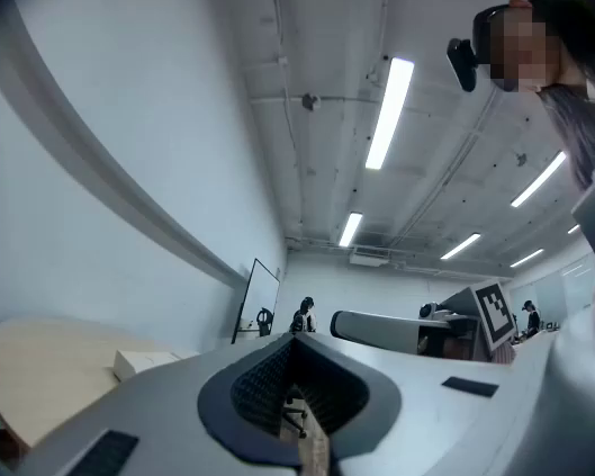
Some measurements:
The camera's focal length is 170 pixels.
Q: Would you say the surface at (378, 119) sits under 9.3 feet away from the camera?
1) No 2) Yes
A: 2)
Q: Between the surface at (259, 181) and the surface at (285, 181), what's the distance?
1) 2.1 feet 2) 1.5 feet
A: 1)
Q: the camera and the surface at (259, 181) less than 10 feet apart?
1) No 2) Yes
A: 2)
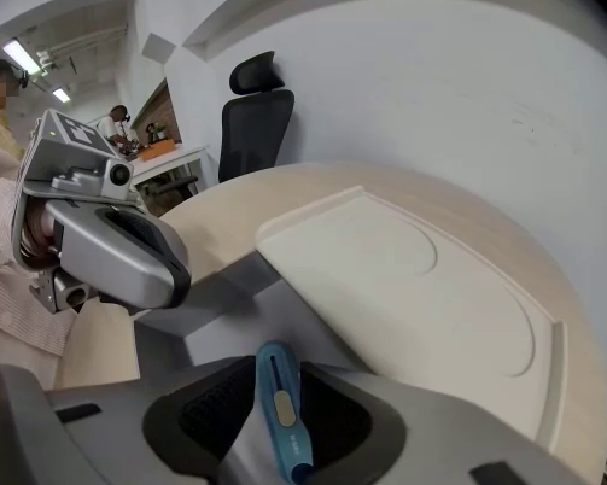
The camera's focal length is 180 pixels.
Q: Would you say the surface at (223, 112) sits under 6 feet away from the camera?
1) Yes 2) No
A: 1)
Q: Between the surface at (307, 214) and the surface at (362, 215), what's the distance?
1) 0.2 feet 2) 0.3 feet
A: 1)
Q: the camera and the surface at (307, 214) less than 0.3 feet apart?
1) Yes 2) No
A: 2)
